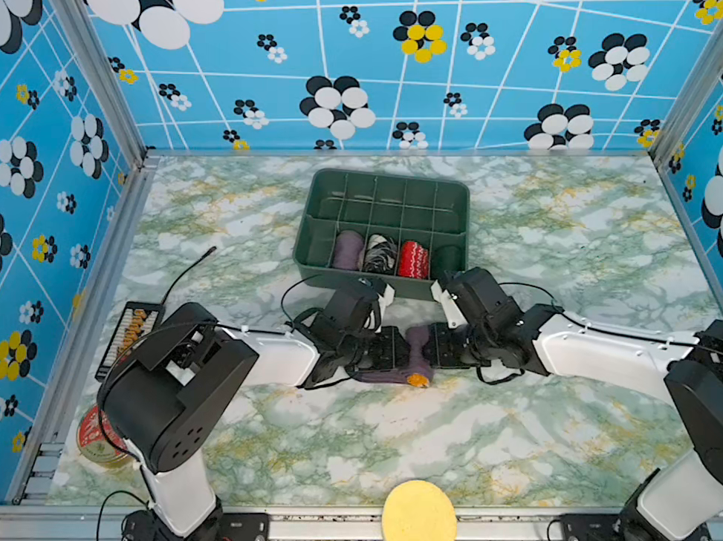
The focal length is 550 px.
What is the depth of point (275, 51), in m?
1.07
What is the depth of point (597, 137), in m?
1.23
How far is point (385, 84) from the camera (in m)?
1.13
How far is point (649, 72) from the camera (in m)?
1.10
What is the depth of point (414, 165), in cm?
120.3
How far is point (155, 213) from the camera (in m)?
1.13
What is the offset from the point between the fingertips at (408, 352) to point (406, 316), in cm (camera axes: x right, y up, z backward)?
0.1, 4.8, -5.8
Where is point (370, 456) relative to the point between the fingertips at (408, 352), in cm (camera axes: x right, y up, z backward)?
-6.5, -13.4, 8.9
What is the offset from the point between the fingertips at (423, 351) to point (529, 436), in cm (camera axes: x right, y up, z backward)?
15.6, -11.5, 5.9
